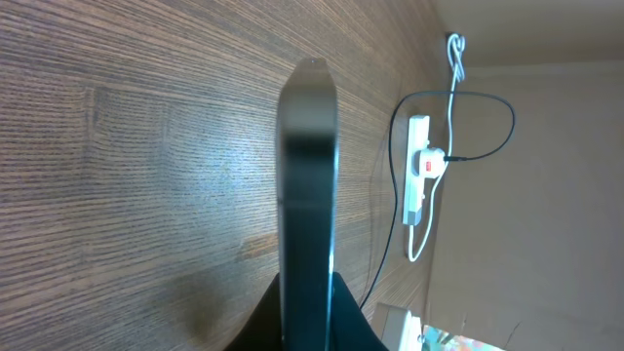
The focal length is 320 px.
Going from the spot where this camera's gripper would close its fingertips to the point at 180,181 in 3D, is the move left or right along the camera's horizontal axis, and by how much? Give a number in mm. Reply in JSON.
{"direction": "left", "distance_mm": 76}

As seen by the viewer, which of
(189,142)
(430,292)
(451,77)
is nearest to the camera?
(189,142)

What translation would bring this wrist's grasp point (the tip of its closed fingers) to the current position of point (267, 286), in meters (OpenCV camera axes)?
(-0.037, 0.058, 0.170)

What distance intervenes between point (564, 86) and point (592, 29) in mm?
174

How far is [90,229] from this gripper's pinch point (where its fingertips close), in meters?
0.115

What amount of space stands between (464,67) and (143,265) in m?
0.954

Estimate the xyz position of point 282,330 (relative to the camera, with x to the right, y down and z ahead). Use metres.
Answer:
(-0.006, 0.031, 0.064)

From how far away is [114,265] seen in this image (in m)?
0.157

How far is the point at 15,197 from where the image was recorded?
0.122 metres

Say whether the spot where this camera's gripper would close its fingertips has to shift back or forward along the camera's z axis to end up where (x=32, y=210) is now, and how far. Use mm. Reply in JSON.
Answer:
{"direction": "forward", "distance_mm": 32}

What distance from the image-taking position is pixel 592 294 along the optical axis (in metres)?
0.759

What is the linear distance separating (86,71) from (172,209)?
80 mm

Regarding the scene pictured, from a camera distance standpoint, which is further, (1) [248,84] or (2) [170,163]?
(1) [248,84]

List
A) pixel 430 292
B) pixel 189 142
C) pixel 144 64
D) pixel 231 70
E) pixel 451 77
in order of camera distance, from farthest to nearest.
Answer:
pixel 430 292, pixel 451 77, pixel 231 70, pixel 189 142, pixel 144 64

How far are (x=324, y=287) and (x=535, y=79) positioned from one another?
0.977 meters

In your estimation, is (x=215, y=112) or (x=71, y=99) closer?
(x=71, y=99)

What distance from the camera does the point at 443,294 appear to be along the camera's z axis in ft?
3.121

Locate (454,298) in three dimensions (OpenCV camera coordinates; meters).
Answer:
(0.422, 0.364, 0.934)

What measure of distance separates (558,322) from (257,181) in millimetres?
945

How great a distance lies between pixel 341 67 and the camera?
0.329m

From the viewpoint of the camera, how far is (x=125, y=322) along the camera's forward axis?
165 millimetres

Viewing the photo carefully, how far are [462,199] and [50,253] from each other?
0.953 metres

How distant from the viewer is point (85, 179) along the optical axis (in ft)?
0.466

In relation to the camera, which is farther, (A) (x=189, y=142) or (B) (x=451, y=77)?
(B) (x=451, y=77)

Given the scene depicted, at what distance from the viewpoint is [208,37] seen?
0.188 meters

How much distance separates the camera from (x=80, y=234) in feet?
0.468

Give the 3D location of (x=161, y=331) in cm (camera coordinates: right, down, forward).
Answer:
(-8.9, 9.1, 18.4)
